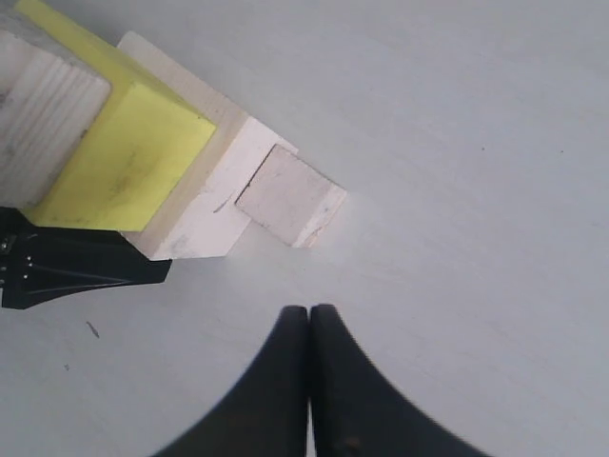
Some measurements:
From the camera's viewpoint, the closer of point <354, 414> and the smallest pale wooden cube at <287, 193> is point <354, 414>.
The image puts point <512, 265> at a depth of 24.4 cm.
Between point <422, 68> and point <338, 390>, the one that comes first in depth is point <338, 390>.
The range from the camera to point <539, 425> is 23.6 cm.
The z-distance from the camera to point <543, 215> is 24.2 cm.
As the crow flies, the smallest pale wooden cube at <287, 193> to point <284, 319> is 13.6 cm.
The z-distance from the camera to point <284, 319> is 10.7 cm.
